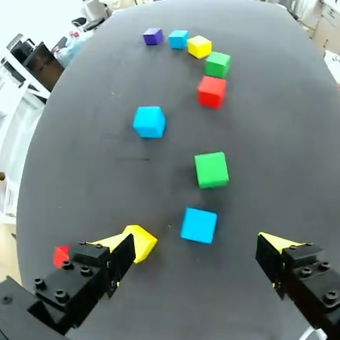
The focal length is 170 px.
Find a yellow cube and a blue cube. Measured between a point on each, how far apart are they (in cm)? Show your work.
Yellow cube: at (140, 242), depth ≈ 15.9 cm
Blue cube: at (199, 225), depth ≈ 15.7 cm
Difference in the image plane ≈ 6.5 cm
Depth difference = 15.9 - 15.7 = 0.2 cm
Distance = √(difference in the image plane² + depth difference²) = √(6.5² + 0.2²) = 6.5 cm
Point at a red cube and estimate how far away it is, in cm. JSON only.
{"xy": [62, 256], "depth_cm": 15.3}
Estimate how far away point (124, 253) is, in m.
0.090
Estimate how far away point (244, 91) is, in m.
0.228
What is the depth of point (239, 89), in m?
0.230
